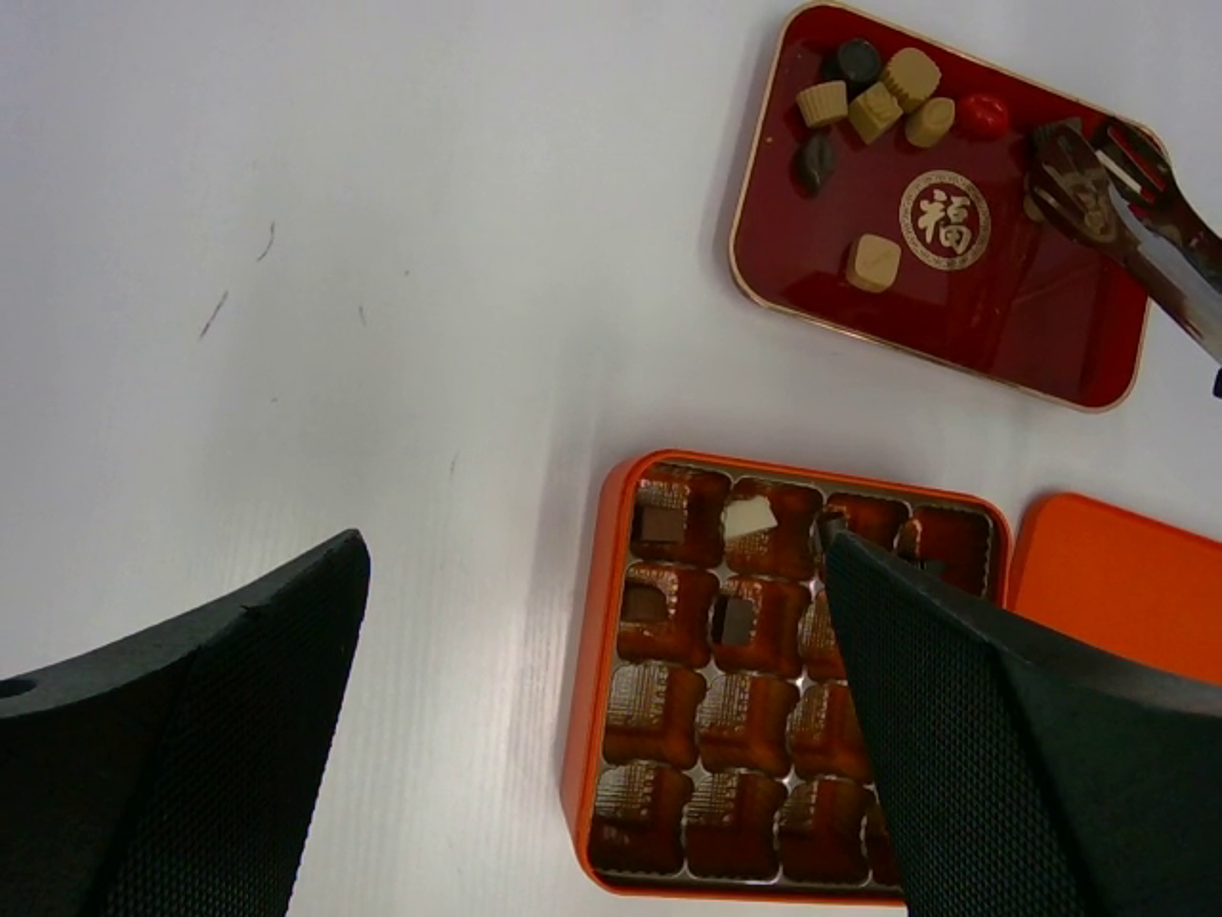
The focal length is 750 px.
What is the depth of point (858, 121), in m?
0.40
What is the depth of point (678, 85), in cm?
38.1
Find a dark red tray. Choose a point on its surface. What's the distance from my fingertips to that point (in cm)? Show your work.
Where the fingertips would meet: pixel (596, 554), depth ≈ 14.9 cm
Dark red tray: pixel (1041, 316), depth ≈ 41.2 cm
Forward = object depth − fingertip depth = 41.2 − 14.9 = 26.3 cm
Right of the fingertips ≈ 24.1 cm
Down from the fingertips ≈ -9.9 cm
Total distance = √(forward² + right² + down²) = √(26.3² + 24.1² + (-9.9)²) = 37.0 cm
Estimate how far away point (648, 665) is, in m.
0.35
